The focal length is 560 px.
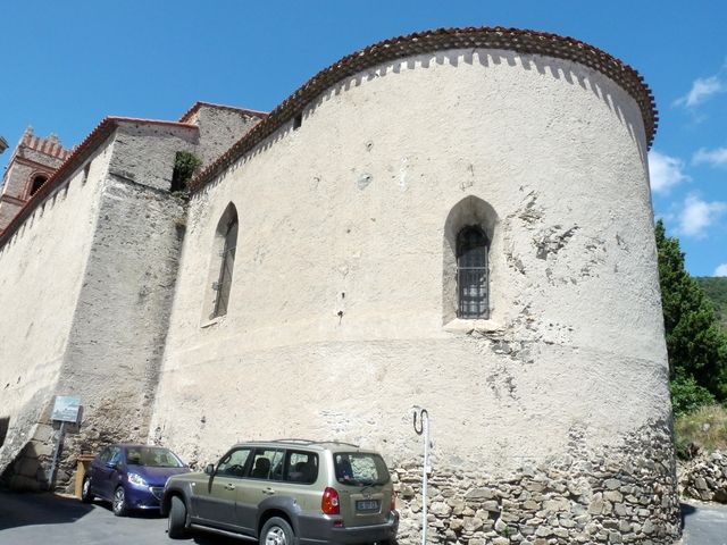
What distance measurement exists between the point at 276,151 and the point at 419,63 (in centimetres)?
429

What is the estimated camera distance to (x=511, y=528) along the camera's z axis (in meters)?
8.19

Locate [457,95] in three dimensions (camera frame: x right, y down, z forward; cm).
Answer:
(177, -333, 1056)

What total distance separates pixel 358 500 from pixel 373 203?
18.1 ft

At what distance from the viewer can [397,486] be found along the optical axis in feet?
29.2

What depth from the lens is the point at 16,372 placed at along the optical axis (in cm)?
1730

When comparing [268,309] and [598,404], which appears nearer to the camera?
[598,404]

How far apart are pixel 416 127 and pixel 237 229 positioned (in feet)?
19.4

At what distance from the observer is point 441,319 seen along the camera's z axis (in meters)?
9.36

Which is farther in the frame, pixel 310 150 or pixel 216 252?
pixel 216 252

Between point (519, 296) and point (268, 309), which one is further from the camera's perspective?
point (268, 309)

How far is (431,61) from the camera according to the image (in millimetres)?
11008

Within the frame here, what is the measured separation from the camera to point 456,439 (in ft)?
28.7

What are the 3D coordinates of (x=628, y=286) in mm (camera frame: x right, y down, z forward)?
(4618, 247, 9742)

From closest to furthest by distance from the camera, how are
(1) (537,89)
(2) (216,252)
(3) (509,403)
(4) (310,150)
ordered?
(3) (509,403) → (1) (537,89) → (4) (310,150) → (2) (216,252)

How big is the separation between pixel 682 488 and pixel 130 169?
1751 centimetres

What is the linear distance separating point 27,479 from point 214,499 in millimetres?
7483

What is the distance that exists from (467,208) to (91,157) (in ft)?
44.5

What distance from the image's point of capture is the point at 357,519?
6891mm

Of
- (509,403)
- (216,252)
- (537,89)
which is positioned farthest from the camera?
(216,252)

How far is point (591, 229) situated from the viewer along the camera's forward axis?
32.0ft

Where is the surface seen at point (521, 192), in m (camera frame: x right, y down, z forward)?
(2.77, -1.40, 9.80)

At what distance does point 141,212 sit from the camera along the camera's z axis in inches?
651
